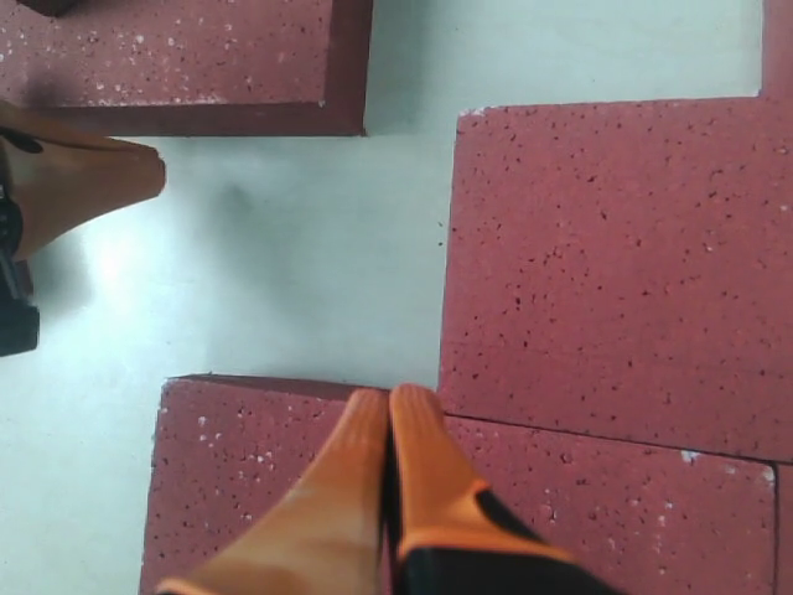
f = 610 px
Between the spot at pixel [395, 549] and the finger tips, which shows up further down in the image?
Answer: the spot at pixel [395, 549]
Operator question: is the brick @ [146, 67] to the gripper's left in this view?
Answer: yes
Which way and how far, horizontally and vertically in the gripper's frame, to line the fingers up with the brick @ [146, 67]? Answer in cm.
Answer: 11.5 cm to the left, 6.1 cm up
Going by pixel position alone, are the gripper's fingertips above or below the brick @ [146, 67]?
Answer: below
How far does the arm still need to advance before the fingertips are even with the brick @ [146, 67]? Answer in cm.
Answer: 20.8 cm
